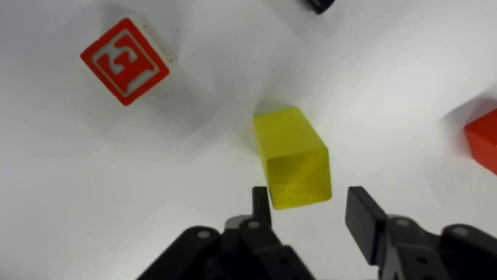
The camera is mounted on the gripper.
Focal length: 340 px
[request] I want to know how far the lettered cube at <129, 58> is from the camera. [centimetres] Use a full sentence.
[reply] From the lens, the lettered cube at <129, 58> is about 14.3 centimetres away.
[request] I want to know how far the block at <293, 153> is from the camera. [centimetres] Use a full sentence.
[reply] From the lens, the block at <293, 153> is about 14.4 centimetres away.
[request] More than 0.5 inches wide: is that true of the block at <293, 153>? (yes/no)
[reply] Yes
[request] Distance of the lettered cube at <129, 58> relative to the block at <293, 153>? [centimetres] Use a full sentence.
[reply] As the crow flies, the block at <293, 153> to the lettered cube at <129, 58> is 8.1 centimetres.
